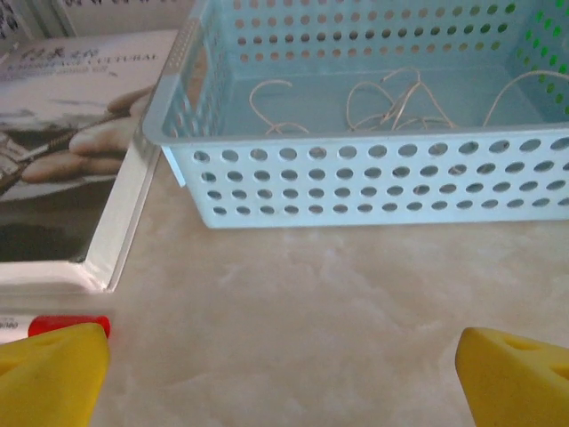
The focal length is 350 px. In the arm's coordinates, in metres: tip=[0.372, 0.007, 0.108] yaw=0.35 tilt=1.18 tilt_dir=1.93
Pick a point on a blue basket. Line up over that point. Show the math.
Blue basket: pixel (356, 147)
Going straight down, the gripper lands at: (288, 421)
Offset right in the picture ≈ 0.036 m
Offset up in the picture ≈ 0.100 m
Picture right, in the arm's axes = (cos(yaw), sin(yaw)) = (cos(0.35), sin(0.35)) = (0.939, 0.343)
Picture up, in the arm's axes = (-sin(yaw), cos(yaw)) = (-0.343, 0.939)
Move = offset right * picture right + offset up * picture up = 0.036 * (0.939, 0.343) + 0.100 * (-0.343, 0.939) = (0.000, 0.106) m
Target = tip + move = (0.372, 0.007) + (0.000, 0.106) = (0.372, 0.113) m
Distance to move = sqrt(0.000^2 + 0.106^2) = 0.106 m
Lined up before moving (within 0.02 m)? 0.106 >= 0.02, so no
